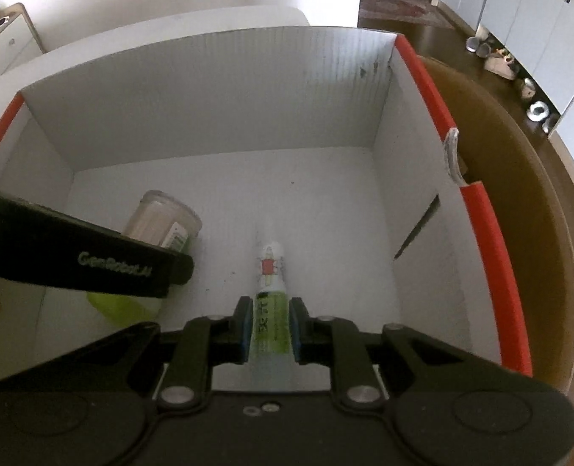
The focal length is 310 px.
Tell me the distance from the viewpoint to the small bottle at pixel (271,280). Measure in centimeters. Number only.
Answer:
14.5
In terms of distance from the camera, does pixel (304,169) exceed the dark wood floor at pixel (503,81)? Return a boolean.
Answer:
false
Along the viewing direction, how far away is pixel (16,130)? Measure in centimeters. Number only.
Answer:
15.2
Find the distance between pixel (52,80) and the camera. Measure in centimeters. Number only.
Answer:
15.4
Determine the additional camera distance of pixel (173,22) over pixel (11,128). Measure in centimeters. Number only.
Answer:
22.2
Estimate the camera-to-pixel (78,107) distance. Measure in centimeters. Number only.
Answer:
18.0
